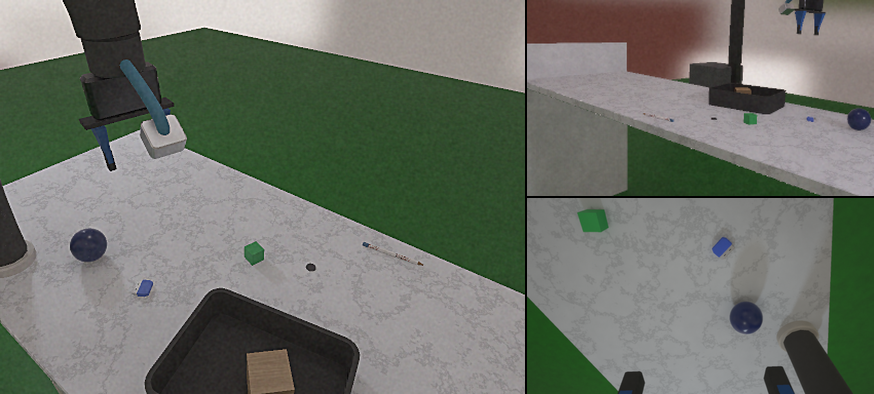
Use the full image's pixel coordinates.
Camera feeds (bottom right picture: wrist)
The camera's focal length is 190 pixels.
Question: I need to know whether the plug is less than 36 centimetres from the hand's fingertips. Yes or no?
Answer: yes

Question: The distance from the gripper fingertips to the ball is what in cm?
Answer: 26.9 centimetres

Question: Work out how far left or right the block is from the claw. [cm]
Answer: 16.5 centimetres to the left

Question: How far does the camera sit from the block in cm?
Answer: 30.3 centimetres

